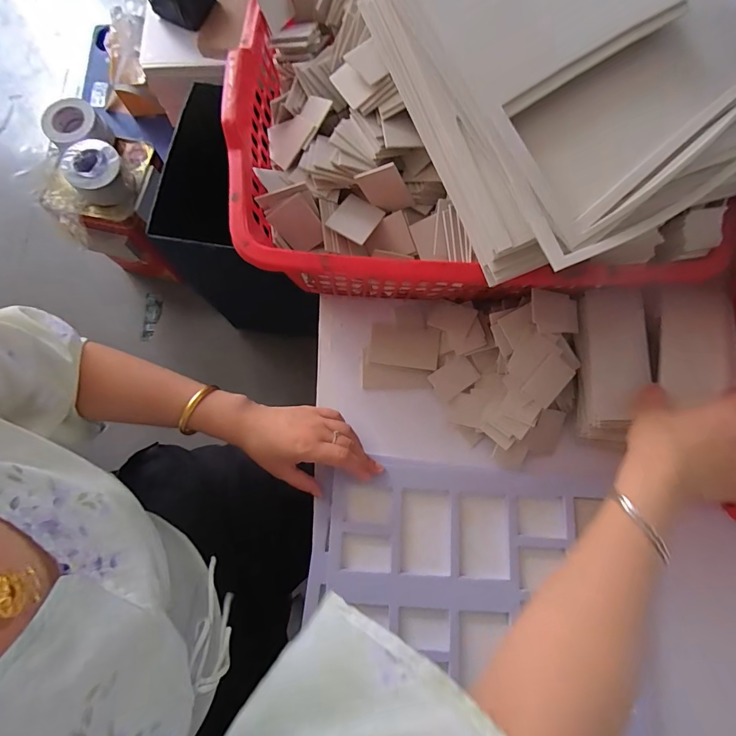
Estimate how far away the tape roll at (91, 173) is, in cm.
98.5
